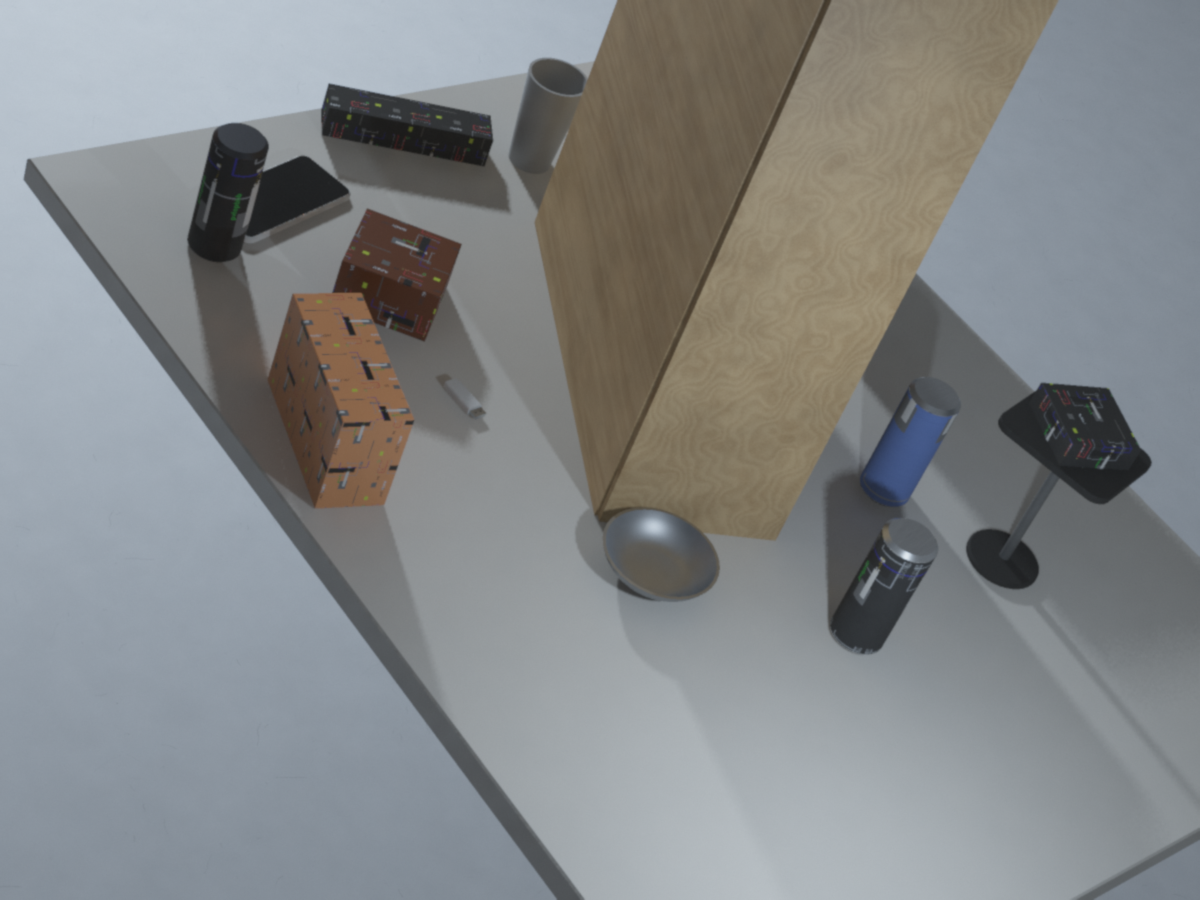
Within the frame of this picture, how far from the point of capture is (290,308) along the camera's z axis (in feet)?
6.701

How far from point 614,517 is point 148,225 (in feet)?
1.780

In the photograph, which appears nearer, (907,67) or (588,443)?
(907,67)

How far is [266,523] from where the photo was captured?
3152 millimetres

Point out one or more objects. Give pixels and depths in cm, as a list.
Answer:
- can (910,441): 219.0 cm

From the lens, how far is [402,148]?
2.420m

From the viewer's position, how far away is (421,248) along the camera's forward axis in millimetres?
2219

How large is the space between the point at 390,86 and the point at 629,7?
6.089 feet

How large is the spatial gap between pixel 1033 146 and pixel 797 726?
107.90 inches

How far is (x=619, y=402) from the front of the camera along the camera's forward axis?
6.829ft

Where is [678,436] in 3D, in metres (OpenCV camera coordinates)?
(0.070, -0.012, 2.045)

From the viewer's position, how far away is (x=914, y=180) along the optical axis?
1.873m

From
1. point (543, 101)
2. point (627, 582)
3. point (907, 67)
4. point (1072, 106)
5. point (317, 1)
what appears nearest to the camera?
point (907, 67)

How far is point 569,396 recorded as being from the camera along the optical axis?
2222 mm

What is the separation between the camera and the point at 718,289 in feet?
6.319

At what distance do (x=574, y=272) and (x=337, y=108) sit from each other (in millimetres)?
330

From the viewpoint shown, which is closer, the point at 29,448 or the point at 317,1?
the point at 29,448

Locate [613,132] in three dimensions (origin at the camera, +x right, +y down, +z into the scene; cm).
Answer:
(1.3, -30.2, 218.7)
